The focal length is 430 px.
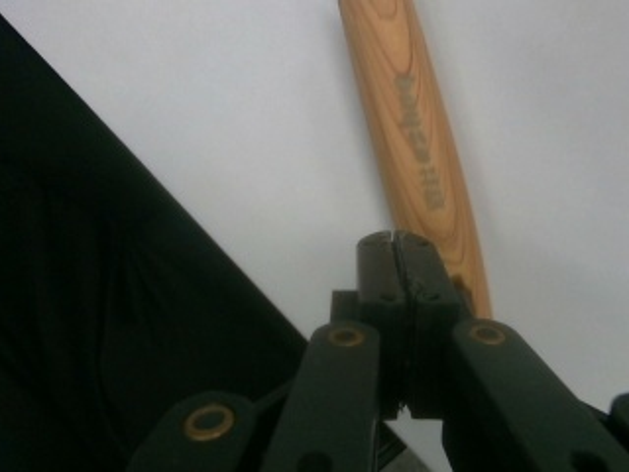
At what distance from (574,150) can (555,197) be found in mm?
19

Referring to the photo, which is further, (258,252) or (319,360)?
(258,252)

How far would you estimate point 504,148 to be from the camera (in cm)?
15.6

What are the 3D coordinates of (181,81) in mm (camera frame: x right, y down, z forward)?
(-54, -63, 180)

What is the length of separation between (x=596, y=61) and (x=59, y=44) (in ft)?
0.720

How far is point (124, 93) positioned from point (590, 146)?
18.6cm

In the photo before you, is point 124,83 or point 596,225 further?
point 124,83

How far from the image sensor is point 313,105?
0.552 ft

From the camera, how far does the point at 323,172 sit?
169 millimetres

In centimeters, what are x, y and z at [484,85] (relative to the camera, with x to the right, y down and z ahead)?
(6.5, -5.8, 15.8)

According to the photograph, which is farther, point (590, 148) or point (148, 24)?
point (148, 24)

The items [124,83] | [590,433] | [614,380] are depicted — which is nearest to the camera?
[590,433]

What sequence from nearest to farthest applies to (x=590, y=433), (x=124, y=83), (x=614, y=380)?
(x=590, y=433) → (x=614, y=380) → (x=124, y=83)

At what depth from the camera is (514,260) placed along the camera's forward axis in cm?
15.6

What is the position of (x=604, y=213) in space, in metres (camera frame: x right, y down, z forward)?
(0.108, -0.008, 0.149)

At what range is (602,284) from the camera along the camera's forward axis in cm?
14.9

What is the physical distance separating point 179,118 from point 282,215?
5.8 cm

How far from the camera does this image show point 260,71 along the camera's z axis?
0.567 ft

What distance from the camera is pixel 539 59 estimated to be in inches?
6.05

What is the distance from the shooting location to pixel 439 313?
0.250 ft

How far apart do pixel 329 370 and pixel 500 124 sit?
0.132 meters

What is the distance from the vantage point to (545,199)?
15.3 cm

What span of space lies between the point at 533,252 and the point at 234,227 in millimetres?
117
